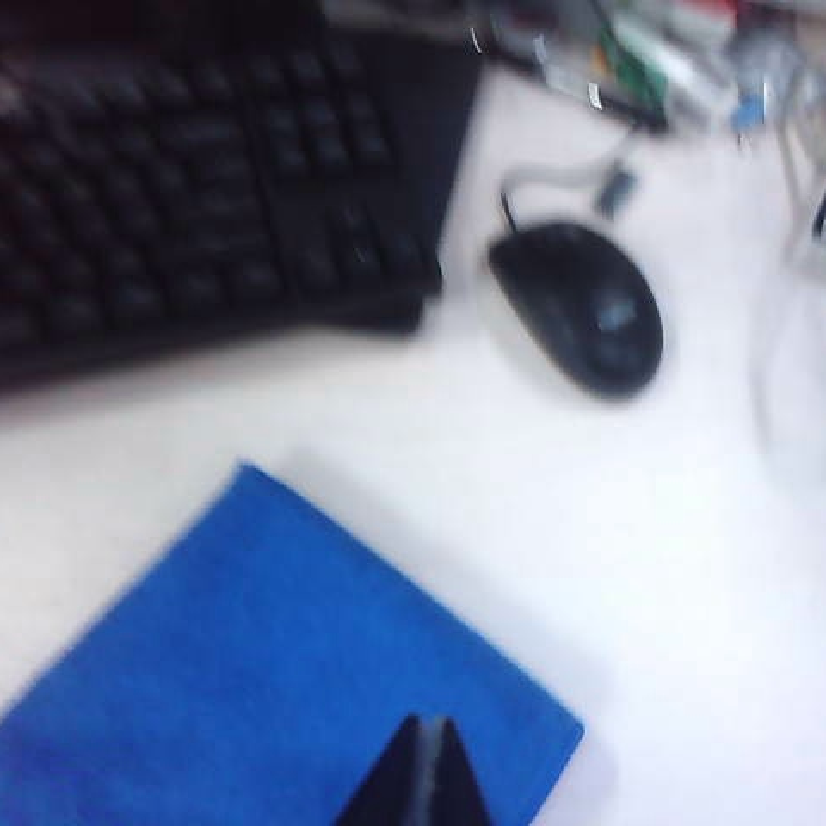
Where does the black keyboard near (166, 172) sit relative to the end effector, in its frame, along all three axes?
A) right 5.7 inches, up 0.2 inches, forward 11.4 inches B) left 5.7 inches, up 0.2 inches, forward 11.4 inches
B) left 5.7 inches, up 0.2 inches, forward 11.4 inches
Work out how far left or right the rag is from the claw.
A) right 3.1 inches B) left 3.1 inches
B) left 3.1 inches
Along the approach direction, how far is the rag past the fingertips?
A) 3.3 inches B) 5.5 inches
B) 5.5 inches
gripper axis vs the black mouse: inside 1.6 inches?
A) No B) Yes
A) No
